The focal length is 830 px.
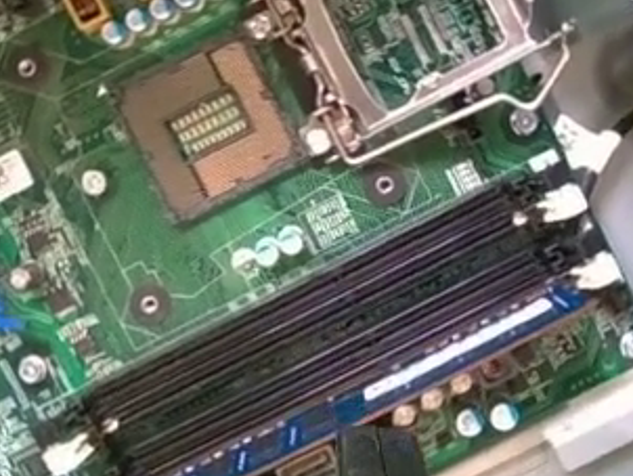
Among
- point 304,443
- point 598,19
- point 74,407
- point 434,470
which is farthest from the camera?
point 434,470

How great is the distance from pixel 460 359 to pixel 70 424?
0.346 ft

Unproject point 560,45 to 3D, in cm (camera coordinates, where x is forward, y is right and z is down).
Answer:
(20.7, 6.2, -4.9)

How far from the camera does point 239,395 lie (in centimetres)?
23.4

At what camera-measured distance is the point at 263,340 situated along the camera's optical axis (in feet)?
0.763

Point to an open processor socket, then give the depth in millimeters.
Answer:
(413, 32), 229 millimeters

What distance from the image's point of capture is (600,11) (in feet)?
0.599

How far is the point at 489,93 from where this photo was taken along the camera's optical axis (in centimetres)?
22.0

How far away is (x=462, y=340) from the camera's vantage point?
0.219 m

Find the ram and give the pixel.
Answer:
[372,388]

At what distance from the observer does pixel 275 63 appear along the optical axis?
0.753 feet

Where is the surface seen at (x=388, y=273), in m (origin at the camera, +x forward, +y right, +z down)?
(0.230, 0.020, 0.010)

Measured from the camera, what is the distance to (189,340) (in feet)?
0.762

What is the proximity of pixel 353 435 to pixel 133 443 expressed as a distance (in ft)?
0.312

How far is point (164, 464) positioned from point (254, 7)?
0.130 metres

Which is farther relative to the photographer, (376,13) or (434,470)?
(434,470)

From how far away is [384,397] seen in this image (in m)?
0.208

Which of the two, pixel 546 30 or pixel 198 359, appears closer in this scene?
pixel 546 30

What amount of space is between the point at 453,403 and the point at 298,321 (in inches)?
2.03
